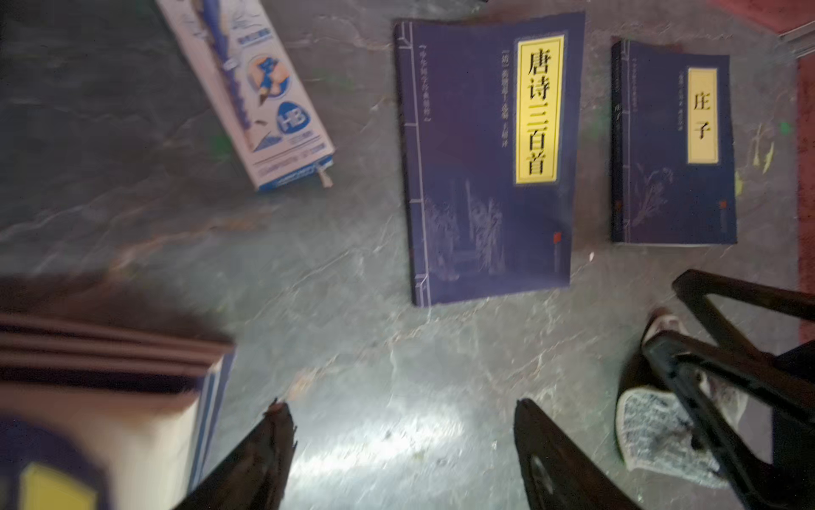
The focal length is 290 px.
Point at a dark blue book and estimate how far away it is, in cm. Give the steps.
Pixel: (488, 82)
Edge pixels: (404, 163), (576, 156)
Size in the image = sqrt((576 - 404)^2 + (163 - 156)^2) = 172 px
True size: about 13.0 cm
Depth = focal length * true size / size in the image = 290 * 13.0 / 172 = 21.9 cm
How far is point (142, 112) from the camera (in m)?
0.152
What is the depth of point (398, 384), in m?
0.203
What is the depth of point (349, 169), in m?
0.191
